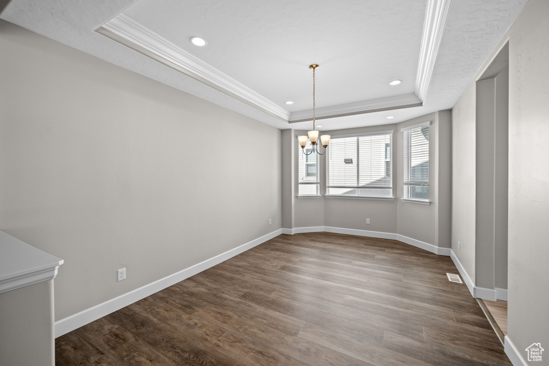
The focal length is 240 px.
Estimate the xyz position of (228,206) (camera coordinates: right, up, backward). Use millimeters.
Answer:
(-767, -381, -4004)

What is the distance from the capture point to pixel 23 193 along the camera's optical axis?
74.7 inches

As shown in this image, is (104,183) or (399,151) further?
(399,151)

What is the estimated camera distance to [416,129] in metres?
4.62

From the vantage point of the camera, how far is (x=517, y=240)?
1728 millimetres

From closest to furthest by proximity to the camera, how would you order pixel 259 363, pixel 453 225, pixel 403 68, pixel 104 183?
pixel 259 363 < pixel 104 183 < pixel 403 68 < pixel 453 225

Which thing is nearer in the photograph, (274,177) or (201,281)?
(201,281)

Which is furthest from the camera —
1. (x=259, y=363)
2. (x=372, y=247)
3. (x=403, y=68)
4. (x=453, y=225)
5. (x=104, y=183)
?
(x=372, y=247)

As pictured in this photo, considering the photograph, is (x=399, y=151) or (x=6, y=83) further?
(x=399, y=151)

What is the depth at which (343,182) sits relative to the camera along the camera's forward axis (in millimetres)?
5695

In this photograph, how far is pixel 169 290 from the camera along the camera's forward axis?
115 inches

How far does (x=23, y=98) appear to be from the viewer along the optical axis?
1893 mm

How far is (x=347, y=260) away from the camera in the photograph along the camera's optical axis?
12.8 ft

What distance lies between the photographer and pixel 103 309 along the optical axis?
7.73ft

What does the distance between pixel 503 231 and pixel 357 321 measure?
183 centimetres

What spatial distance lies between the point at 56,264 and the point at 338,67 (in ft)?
10.0

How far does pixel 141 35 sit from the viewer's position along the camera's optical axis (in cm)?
218

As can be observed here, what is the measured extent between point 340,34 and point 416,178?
345 centimetres

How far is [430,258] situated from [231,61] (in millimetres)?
4214

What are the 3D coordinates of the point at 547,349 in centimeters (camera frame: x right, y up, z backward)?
(154, -93, -136)

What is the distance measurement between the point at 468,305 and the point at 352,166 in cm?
349

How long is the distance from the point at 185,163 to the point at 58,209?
1.41 meters

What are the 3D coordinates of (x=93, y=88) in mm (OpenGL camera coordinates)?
(-1722, 898, -2305)
